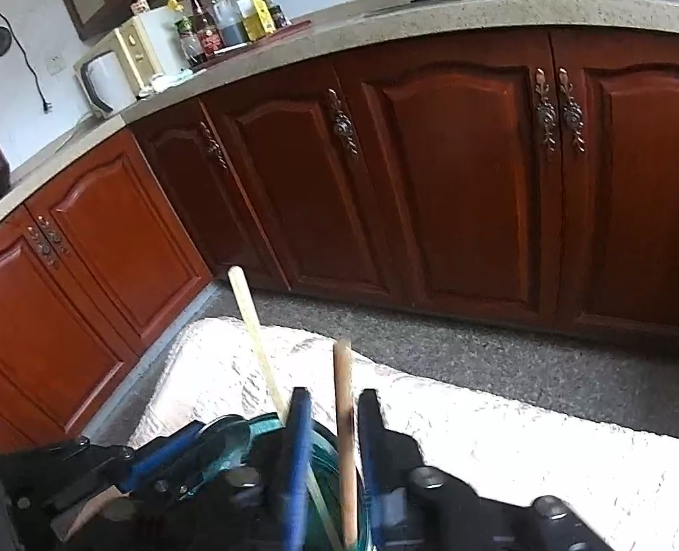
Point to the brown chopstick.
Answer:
(345, 441)

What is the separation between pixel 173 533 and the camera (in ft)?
0.22

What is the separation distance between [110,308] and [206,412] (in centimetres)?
98.5

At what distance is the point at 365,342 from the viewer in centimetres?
114.3

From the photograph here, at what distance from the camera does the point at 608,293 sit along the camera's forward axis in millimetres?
724

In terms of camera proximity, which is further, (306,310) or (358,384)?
(306,310)

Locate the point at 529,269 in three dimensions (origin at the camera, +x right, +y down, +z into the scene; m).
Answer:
(0.406, -0.016, 0.802)

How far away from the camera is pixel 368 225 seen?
37.64 inches

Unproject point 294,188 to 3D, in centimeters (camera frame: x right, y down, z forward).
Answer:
(-11.1, -21.6, 98.7)

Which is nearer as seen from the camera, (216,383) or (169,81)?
(216,383)

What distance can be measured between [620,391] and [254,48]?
1231 millimetres

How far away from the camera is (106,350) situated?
1152mm

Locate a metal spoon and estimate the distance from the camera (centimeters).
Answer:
[228,438], 19.8 centimeters

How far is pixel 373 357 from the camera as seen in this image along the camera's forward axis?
109.4cm

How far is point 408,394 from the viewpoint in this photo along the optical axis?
0.975 feet

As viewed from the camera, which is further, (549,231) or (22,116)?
(22,116)

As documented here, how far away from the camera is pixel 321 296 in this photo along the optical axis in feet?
4.15

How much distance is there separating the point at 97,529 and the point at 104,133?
1.30 meters

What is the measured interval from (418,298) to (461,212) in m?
0.31
